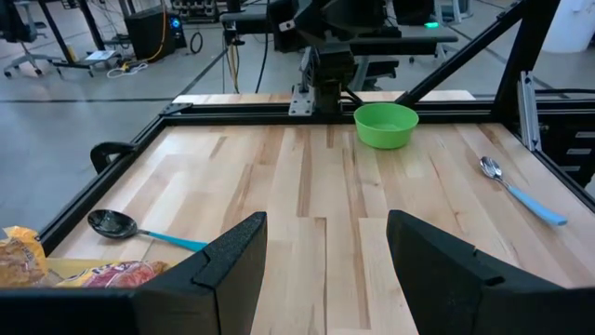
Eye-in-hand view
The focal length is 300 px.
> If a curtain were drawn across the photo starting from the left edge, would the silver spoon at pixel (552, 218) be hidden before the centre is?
No
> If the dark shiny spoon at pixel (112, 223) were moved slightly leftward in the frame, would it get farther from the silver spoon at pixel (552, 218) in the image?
Yes
